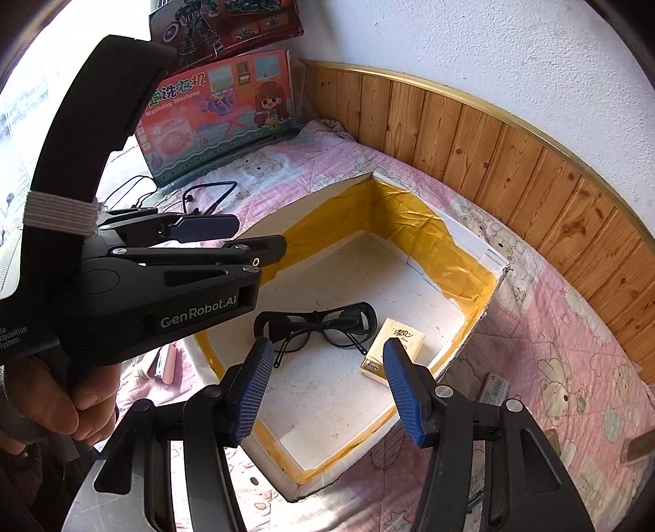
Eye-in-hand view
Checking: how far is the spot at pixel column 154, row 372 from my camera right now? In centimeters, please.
25.2 cm.
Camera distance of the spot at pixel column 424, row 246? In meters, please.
0.330 m.
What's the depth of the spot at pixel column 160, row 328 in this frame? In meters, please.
0.065 m.
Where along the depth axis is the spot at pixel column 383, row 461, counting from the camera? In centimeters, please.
21.7 cm.
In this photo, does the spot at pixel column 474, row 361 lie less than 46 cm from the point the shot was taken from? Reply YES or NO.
YES.
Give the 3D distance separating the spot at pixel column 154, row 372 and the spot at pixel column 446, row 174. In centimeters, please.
66.0 cm.
